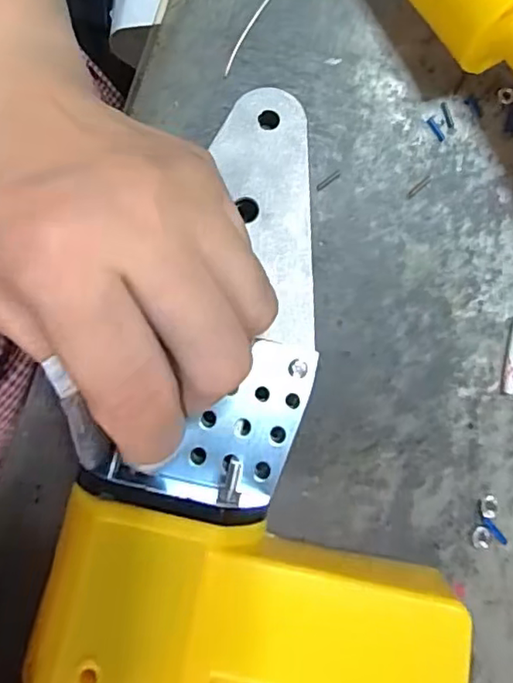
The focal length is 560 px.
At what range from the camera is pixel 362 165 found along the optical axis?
20.8 cm

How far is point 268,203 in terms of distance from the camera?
19.4 centimetres

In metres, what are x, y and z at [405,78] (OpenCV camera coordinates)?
(0.062, -0.108, 0.204)

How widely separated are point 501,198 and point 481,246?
2.1 centimetres

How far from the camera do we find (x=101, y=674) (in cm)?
17.1

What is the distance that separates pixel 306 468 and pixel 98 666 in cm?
8.3

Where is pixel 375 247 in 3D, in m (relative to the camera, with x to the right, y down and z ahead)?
(0.047, -0.039, 0.212)

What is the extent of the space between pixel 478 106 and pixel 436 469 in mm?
138

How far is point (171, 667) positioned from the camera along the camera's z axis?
17.0 centimetres

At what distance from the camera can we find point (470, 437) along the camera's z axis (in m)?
0.22

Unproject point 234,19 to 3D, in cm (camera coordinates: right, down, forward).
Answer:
(-0.9, -13.3, 20.3)

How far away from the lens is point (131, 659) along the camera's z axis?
0.17 metres

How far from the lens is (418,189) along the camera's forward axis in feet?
0.69

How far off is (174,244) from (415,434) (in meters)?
0.12

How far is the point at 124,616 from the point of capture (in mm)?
171

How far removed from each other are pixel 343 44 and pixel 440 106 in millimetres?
47

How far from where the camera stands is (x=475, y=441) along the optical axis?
0.22 metres
